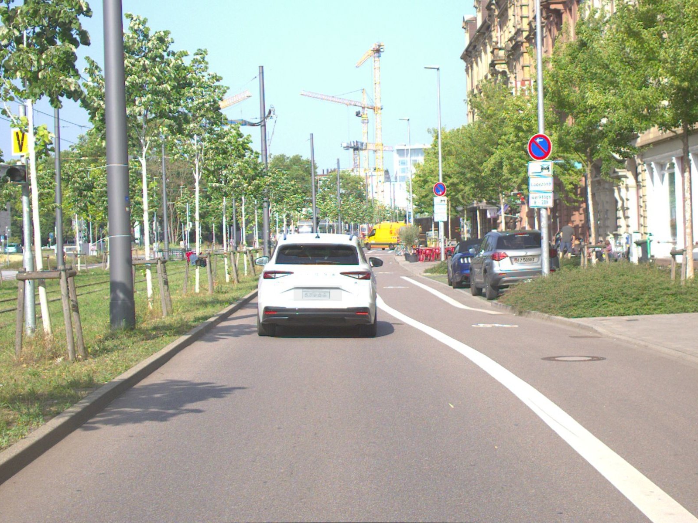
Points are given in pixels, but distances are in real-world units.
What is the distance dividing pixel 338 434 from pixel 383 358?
7163 mm

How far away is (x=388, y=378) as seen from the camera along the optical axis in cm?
1596

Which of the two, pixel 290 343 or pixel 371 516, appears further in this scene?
pixel 290 343

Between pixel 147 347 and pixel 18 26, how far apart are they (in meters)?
4.49

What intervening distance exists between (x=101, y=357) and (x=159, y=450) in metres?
7.73

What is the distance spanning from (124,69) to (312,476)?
555 inches

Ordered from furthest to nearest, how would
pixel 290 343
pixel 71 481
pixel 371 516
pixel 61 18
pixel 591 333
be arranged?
pixel 591 333
pixel 290 343
pixel 61 18
pixel 71 481
pixel 371 516

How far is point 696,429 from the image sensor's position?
38.3 ft

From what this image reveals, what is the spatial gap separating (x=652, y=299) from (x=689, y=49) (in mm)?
4475

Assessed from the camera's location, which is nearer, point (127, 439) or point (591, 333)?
point (127, 439)

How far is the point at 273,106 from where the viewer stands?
7254cm

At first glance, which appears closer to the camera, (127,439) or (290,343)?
(127,439)

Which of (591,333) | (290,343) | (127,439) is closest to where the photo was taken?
(127,439)

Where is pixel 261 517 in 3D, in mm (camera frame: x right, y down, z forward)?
(-474, 1380, 8098)

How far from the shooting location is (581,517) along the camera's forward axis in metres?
8.17

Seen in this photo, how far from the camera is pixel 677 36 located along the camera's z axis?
1107 inches

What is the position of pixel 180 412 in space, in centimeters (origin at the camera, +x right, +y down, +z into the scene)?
(-145, 130, 1286)

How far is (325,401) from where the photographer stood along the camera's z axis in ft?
45.1

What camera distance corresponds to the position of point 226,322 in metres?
25.3

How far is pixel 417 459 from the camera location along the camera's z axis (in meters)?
10.2

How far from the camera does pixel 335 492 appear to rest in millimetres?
8929

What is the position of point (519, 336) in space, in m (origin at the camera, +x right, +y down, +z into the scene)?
(2.64, 1.15, 23.12)

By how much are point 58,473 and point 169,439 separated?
174 cm
